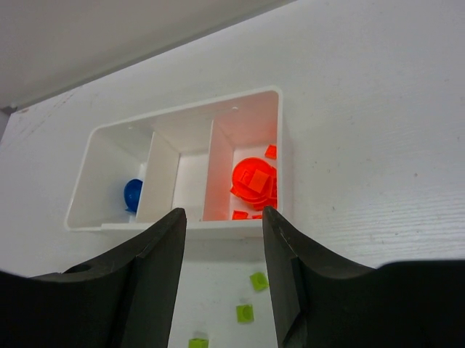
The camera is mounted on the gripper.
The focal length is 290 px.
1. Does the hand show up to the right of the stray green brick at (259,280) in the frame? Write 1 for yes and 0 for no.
0
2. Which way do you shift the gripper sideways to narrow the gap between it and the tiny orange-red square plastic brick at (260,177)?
right
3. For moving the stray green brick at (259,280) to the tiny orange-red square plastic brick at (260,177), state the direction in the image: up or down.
up
